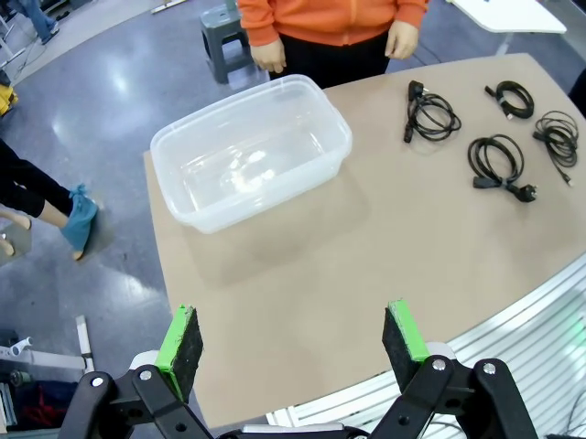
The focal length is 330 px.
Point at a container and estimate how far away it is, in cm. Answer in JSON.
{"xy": [263, 145], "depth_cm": 67.0}
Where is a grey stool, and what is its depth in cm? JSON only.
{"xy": [221, 20], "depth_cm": 167.7}
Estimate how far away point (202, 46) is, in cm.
221.4
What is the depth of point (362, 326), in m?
0.530
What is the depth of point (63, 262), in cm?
160.8
